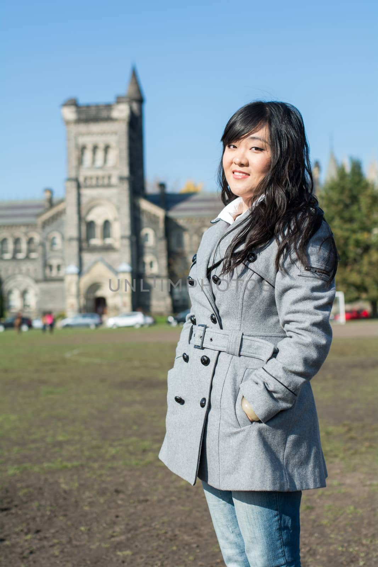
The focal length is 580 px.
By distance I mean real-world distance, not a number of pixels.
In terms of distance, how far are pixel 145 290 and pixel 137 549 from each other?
1.78 m

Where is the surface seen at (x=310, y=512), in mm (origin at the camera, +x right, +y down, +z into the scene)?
(969, 1835, 4602)

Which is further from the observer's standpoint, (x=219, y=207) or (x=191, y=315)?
(x=219, y=207)

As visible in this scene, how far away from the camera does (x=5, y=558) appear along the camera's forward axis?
12.6ft

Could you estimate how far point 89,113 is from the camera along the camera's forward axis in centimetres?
5588

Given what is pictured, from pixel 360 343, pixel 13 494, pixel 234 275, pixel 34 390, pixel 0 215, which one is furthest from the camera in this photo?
pixel 0 215

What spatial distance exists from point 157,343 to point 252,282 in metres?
21.7

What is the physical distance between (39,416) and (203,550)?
5.17 meters

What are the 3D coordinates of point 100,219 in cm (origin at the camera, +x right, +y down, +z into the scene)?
(-873, -628, 5647)

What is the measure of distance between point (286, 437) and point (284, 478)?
0.15 m

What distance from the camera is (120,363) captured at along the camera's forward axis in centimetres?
1623

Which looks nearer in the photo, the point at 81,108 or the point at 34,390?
the point at 34,390

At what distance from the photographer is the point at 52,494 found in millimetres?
5113

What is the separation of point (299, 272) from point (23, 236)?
6213cm

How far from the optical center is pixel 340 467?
18.6 ft

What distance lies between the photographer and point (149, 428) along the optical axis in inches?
301

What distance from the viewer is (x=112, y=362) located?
16609 mm

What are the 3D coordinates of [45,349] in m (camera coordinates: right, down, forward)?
(-5.45, 2.53, 21.92)

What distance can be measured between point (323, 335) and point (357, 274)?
4655 centimetres

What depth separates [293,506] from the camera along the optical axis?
2193mm

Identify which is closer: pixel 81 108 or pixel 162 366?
pixel 162 366

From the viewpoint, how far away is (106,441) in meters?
6.98

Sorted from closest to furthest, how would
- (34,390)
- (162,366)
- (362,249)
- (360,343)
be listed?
(34,390)
(162,366)
(360,343)
(362,249)
